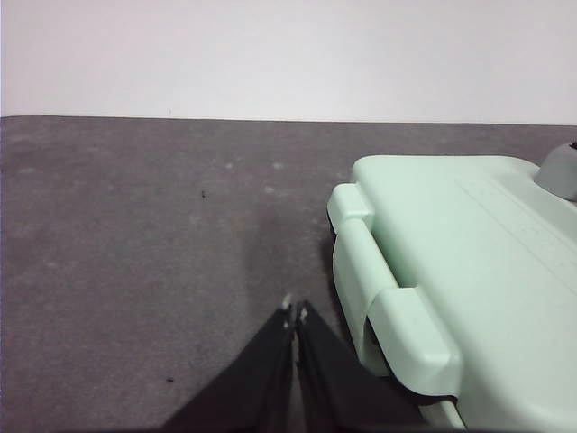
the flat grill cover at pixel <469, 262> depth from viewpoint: 9 in.
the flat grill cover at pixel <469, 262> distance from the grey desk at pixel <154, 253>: 10 in.
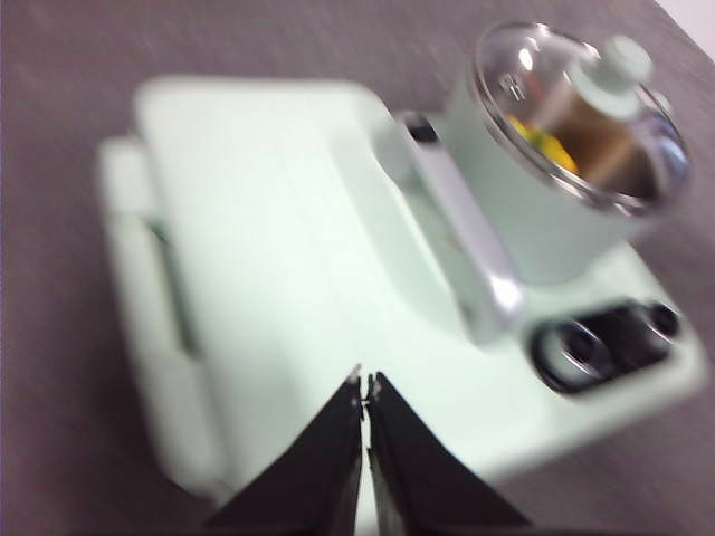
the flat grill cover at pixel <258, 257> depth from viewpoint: 10 in.
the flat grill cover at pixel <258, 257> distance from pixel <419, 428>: 7 in.
